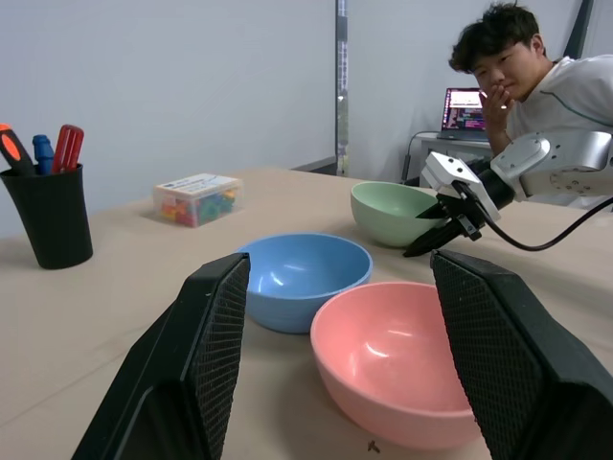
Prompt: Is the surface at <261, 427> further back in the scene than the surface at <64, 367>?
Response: nope

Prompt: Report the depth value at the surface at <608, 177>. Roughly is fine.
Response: Close to 0.35 meters.

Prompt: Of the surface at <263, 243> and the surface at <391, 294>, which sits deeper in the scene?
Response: The surface at <263, 243> sits farther back.

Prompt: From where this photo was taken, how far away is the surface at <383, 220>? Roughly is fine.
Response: Estimated at 0.47 meters.

